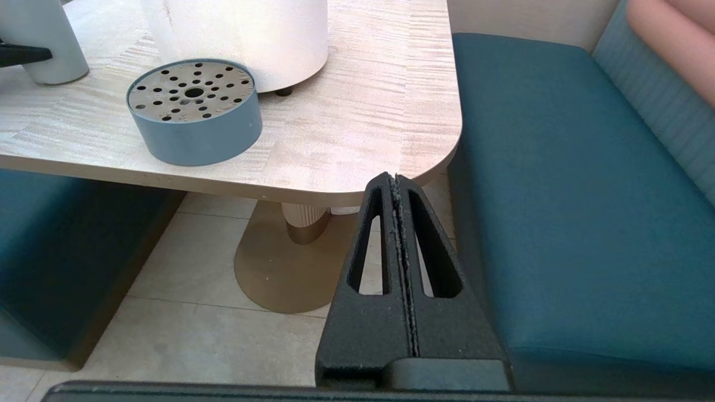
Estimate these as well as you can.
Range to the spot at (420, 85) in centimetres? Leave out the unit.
52.0
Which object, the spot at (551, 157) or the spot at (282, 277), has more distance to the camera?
spot at (282, 277)
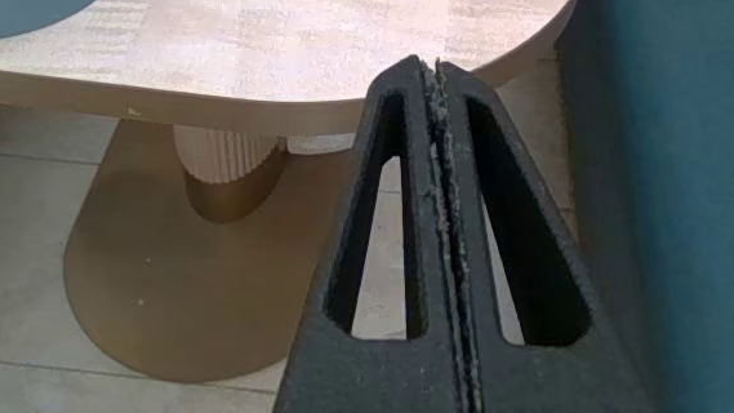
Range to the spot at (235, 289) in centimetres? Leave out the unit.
110.2
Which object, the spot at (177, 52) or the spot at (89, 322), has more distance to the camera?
spot at (89, 322)
